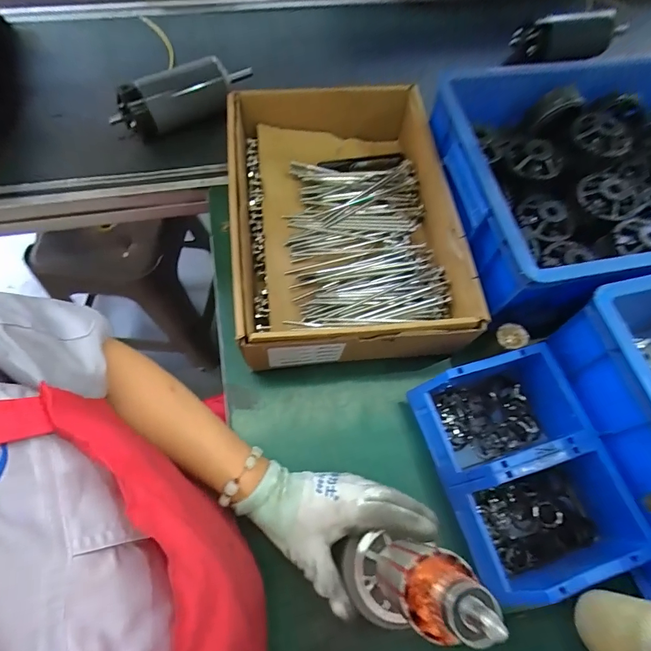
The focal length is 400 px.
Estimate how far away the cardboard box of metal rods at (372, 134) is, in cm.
51.9
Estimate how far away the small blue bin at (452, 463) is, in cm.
43.9
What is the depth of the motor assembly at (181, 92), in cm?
64.3
